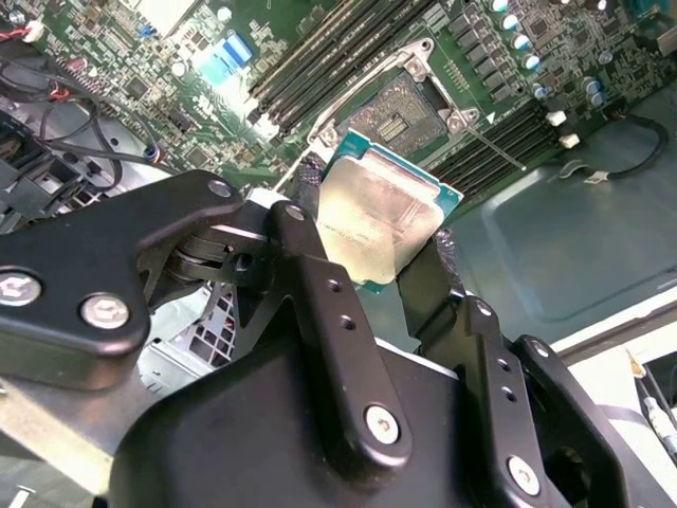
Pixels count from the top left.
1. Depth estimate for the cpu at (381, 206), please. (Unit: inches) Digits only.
5.5
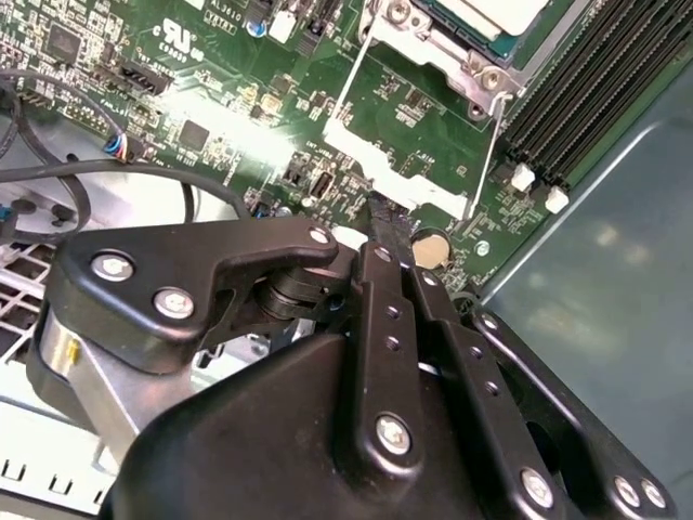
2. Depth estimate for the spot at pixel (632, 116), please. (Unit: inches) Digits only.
7.3
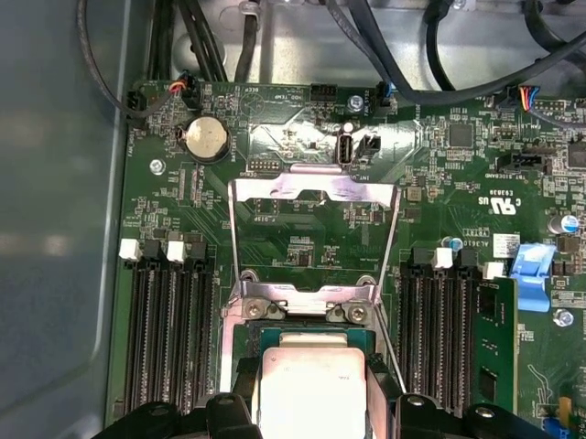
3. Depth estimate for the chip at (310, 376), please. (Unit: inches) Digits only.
5.6
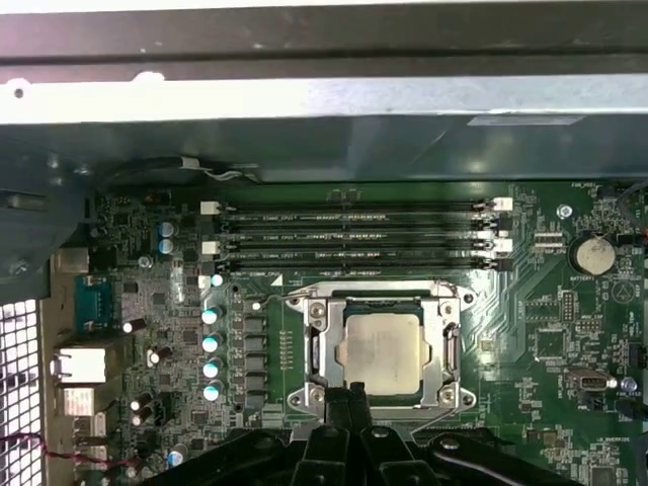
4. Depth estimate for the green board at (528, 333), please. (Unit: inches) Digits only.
8.5
